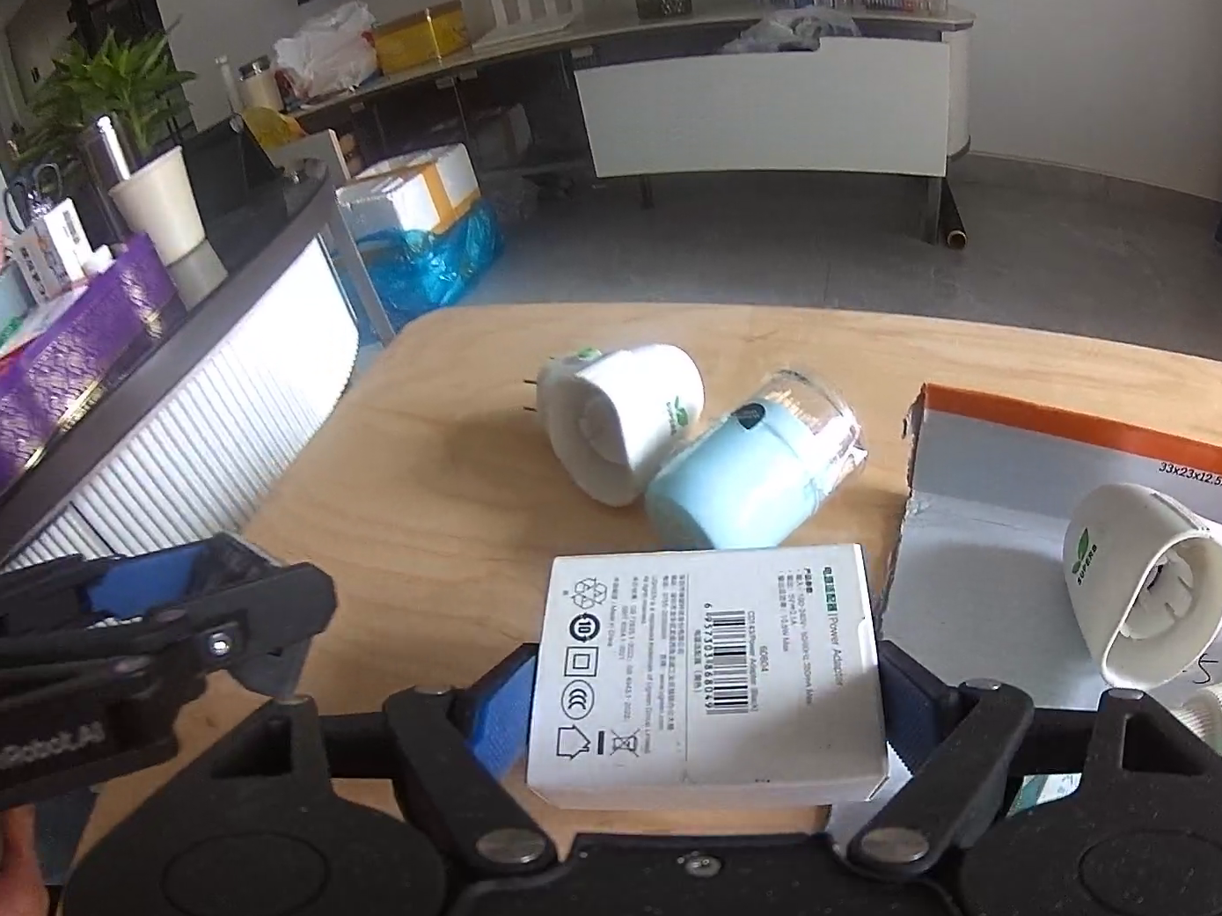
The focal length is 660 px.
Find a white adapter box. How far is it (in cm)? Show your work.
Location: (691, 677)
Edges: (536, 686), (877, 673)
Size in the image = sqrt((877 - 536)^2 + (686 - 673)^2) = 341 px
Actual size ≈ 6.4 cm
Distance from the camera = focal length * actual size / size in the image = 660 * 6.4 / 341 = 12.4 cm
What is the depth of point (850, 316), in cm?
32.7
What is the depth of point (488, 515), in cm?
26.3
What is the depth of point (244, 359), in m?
0.470
